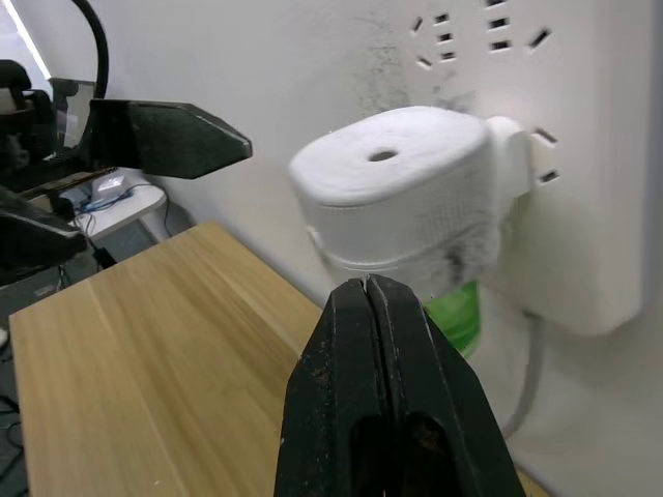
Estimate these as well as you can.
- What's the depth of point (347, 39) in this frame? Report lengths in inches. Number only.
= 8.5
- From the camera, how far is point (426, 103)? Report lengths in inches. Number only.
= 6.2
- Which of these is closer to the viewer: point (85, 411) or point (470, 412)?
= point (470, 412)
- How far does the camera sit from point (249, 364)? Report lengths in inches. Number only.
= 15.6
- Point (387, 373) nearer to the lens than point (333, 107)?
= Yes.
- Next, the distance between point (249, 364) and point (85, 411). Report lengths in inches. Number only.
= 6.4
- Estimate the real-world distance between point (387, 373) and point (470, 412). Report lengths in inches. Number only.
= 0.5
